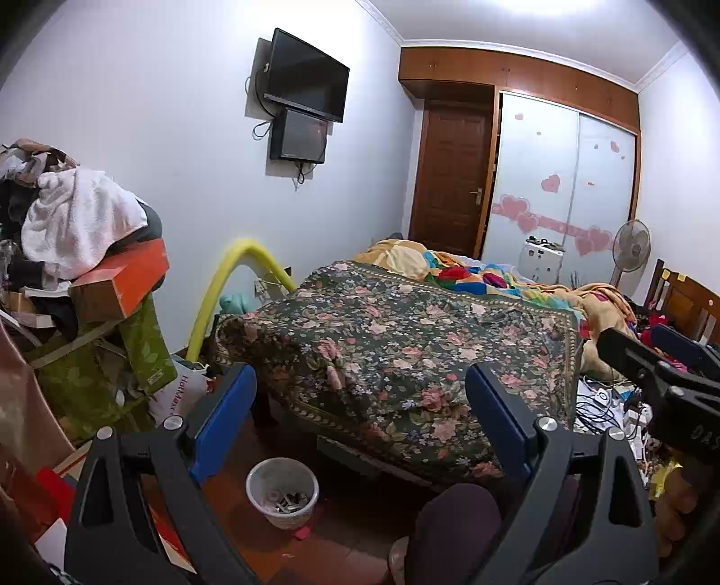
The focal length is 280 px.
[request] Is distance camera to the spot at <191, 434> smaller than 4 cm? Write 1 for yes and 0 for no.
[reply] 0
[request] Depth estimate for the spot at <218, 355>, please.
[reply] Roughly 68.8 cm from the viewpoint.
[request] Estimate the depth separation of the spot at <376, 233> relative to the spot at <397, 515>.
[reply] The spot at <376, 233> sits 207.9 cm further back.
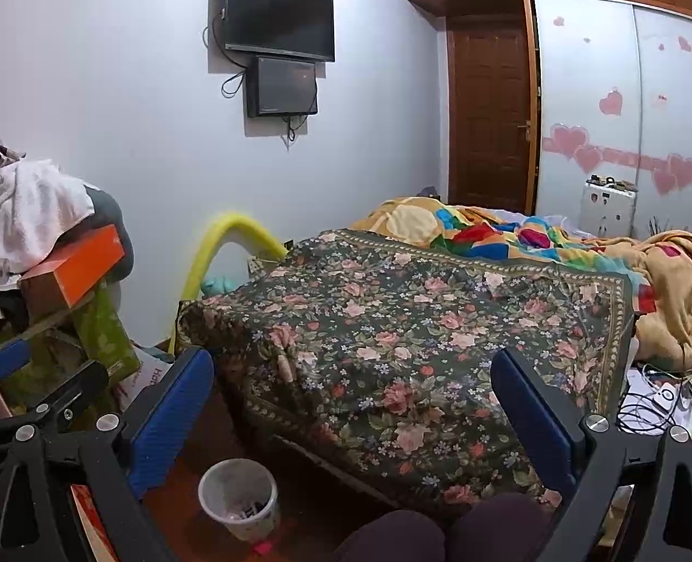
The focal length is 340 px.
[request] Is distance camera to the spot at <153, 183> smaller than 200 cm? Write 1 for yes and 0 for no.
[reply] 1
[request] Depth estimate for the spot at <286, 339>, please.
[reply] Roughly 65.8 cm from the viewpoint.
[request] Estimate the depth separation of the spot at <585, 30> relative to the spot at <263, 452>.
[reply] The spot at <585, 30> sits 42.9 cm further back.
